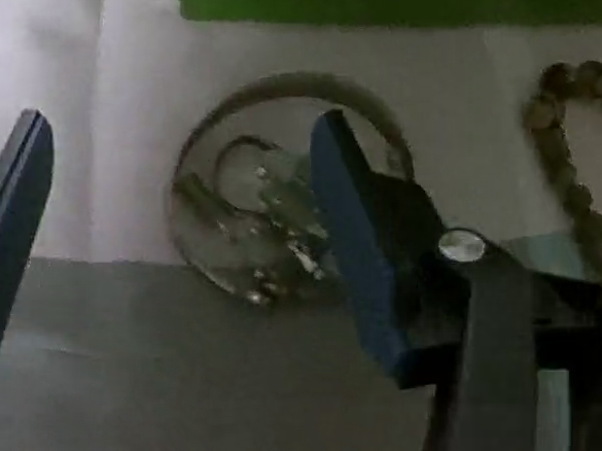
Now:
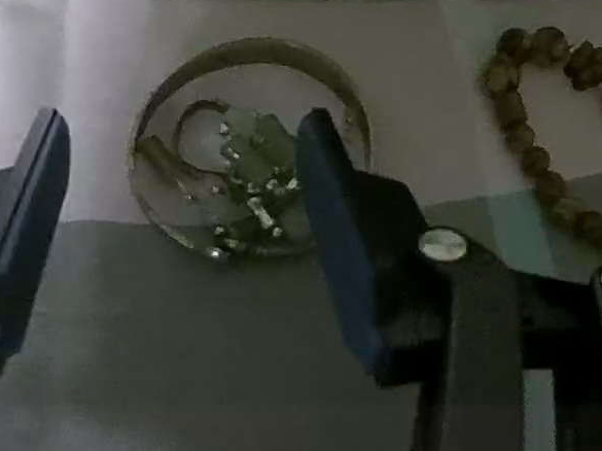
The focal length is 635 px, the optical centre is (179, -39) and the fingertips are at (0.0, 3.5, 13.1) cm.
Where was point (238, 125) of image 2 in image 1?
[278, 167]
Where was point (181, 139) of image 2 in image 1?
[220, 177]
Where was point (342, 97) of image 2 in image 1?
[385, 134]
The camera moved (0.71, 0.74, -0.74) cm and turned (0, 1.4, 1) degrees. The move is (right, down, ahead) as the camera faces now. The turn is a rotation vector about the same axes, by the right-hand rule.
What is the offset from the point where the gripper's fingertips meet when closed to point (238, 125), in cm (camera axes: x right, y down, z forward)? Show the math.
Same point in image 1: (278, 167)
Lens distortion: too large to triangulate
Depth ≈ 15.9 cm
Right of the camera = (x − centre x) × depth ÷ focal length = (238 − 179) × 15.9 ÷ 635 = 1.5 cm
Down from the camera = (y − centre y) × depth ÷ focal length = (125 − (-39)) × 15.9 ÷ 635 = 4.1 cm
Offset = (right, down, depth) − fingertips = (1.5, 4.1, 15.9) − (0.0, 3.5, 13.1) = (1.5, 0.6, 2.8) cm
If I closed now, would that point be between the fingertips? no
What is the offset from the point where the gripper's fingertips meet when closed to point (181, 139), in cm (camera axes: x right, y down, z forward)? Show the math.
Same point in image 1: (220, 177)
Lens distortion: too large to triangulate
Depth ≈ 15.7 cm
Right of the camera = (x − centre x) × depth ÷ focal length = (181 − 179) × 15.7 ÷ 635 = 0.0 cm
Down from the camera = (y − centre y) × depth ÷ focal length = (139 − (-39)) × 15.7 ÷ 635 = 4.4 cm
Offset = (right, down, depth) − fingertips = (0.0, 4.4, 15.7) − (0.0, 3.5, 13.1) = (0.0, 0.9, 2.6) cm
If I closed now, would that point be between the fingertips? no
